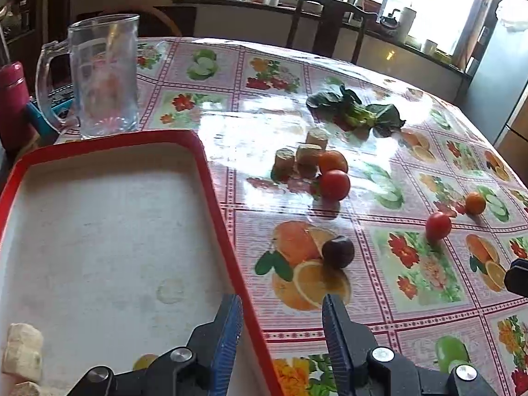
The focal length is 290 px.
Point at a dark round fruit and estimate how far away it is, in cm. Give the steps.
Position in the image: (337, 252)
Opposite edges: (322, 257), (354, 247)
Size in the image = sqrt((354 - 322)**2 + (257 - 247)**2) = 34 px
True size ~ 2.7 cm
Distance = focal length * true size / size in the image = 290 * 2.7 / 34 = 23.0 cm
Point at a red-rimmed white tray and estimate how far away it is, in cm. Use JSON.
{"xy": [106, 248], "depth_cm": 19.5}
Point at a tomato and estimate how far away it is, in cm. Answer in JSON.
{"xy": [438, 223], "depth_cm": 27.8}
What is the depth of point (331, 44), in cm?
127.0
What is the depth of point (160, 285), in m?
0.19
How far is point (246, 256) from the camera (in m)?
0.23
